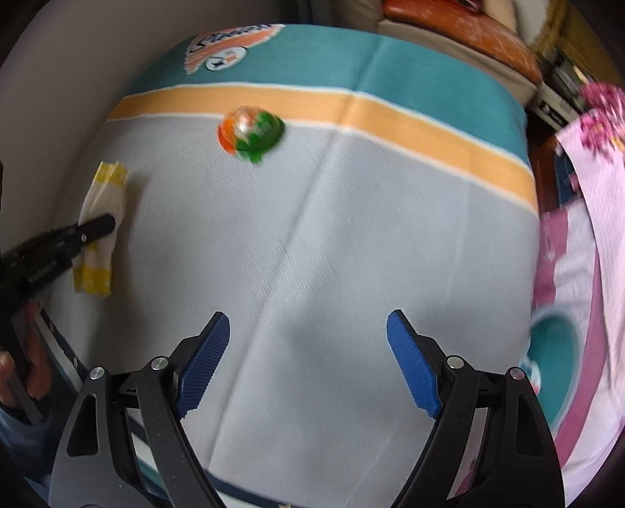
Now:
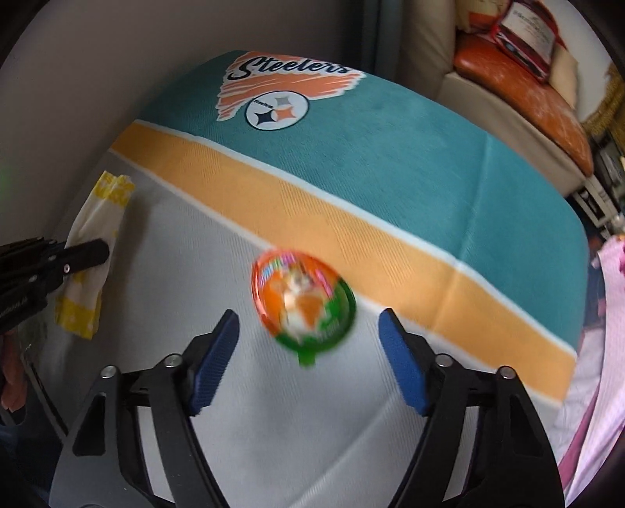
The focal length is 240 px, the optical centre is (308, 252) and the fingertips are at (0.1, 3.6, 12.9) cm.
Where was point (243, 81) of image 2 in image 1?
[200, 51]
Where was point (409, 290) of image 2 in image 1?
[320, 109]
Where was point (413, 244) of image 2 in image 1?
[319, 90]
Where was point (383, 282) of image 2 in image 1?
[302, 110]
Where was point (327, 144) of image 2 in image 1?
[261, 64]
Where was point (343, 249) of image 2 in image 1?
[273, 103]
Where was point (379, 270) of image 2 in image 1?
[297, 106]
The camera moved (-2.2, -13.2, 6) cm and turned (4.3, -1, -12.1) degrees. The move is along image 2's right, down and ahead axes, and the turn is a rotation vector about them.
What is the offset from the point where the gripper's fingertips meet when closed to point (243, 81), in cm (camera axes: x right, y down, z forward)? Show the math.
Same point in image 1: (200, 51)
Lens distortion: too large to triangulate
Depth ≈ 21.6 cm
Right of the camera ≈ -7.4 cm
Down from the camera ≈ -19.4 cm
Offset = (right, down, depth) - fingertips = (-7.4, -19.4, 21.6) - (0.1, 3.6, 12.9) = (-7.5, -23.0, 8.7) cm
If I closed now, would that point be between the fingertips? no
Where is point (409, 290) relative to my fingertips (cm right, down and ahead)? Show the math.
Same point in image 1: (320, 109)
Lens distortion: too large to triangulate
Depth ≈ 13.8 cm
Right of the camera ≈ 6.3 cm
Down from the camera ≈ 2.4 cm
Offset = (right, down, depth) - fingertips = (6.3, 2.4, 13.8) - (0.1, 3.6, 12.9) = (6.2, -1.2, 0.9) cm
If I closed now, would that point be between the fingertips? no
